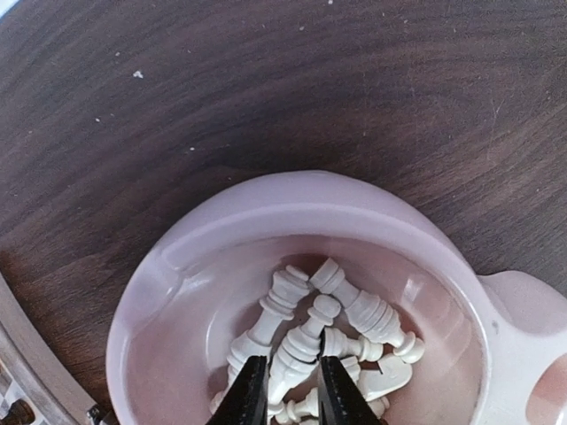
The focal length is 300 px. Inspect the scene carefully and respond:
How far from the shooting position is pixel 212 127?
131 mm

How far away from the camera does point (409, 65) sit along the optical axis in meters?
0.128

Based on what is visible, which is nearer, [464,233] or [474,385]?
[474,385]

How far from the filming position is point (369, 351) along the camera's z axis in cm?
11.2

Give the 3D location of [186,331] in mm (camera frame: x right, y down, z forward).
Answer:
(-39, 47, 105)

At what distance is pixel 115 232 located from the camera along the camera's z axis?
0.431ft

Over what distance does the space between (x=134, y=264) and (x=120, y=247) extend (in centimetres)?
1.1

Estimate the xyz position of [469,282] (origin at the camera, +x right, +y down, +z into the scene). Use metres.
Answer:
(0.053, 0.021, 0.075)

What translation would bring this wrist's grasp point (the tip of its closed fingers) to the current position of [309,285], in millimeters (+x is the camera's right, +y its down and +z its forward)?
(7, -25, 24)

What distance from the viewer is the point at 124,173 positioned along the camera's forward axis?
0.132 metres

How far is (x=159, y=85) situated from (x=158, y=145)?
0.032m

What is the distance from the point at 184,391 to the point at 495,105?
202 mm

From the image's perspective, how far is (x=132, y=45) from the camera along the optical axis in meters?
0.134

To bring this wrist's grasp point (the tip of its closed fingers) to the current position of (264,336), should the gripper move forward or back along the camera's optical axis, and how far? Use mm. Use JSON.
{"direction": "forward", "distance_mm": 22}

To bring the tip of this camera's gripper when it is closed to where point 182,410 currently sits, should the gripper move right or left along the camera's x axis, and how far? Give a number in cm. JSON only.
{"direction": "left", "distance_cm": 4.5}

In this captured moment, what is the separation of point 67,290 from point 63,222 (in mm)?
38

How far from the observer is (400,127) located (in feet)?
0.419

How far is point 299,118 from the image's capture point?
5.09 inches

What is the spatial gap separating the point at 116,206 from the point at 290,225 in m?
0.100

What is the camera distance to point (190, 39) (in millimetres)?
132

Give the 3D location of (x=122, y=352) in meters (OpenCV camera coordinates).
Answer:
(-0.054, 0.046, 0.080)

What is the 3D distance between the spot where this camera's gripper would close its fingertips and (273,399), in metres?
0.035

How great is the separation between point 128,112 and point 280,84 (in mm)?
78

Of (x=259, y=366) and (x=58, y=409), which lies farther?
(x=58, y=409)

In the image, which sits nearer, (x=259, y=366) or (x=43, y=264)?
(x=259, y=366)
